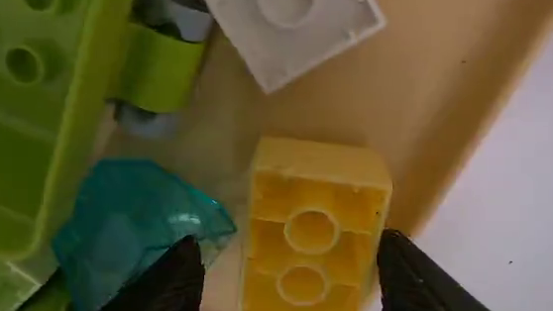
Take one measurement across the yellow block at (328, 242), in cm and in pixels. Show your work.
Real span ≈ 3.1 cm
Opposite edges: (246, 230), (377, 249)
Span in the image = √((377 − 246)² + (249 − 230)²) = 132 px
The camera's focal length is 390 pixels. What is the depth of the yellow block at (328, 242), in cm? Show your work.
Distance = focal length × real span / span in the image = 390 × 3.1 / 132 = 9.2 cm
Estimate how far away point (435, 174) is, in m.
0.107
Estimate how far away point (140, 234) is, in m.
0.099
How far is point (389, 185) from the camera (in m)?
0.086
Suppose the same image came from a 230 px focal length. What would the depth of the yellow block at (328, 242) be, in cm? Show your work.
Distance = focal length × real span / span in the image = 230 × 3.1 / 132 = 5.4 cm
